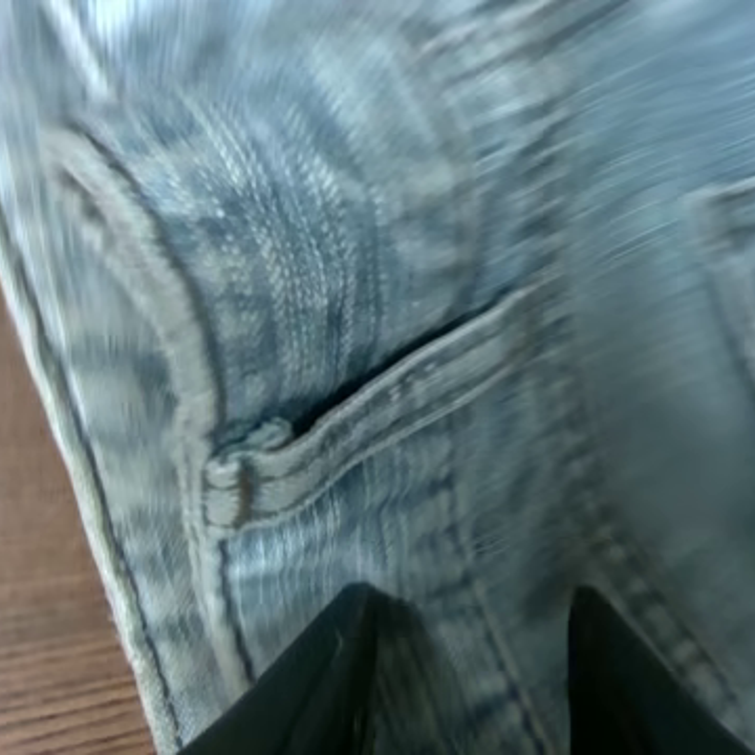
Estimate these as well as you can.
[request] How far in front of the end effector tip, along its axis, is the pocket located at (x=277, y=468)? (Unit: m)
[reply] approximately 0.032 metres
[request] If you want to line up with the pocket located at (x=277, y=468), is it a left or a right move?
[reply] left
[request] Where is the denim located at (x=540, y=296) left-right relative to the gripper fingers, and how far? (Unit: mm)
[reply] 14 millimetres right
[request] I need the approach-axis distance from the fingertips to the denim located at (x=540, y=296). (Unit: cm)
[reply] approximately 7.0 centimetres
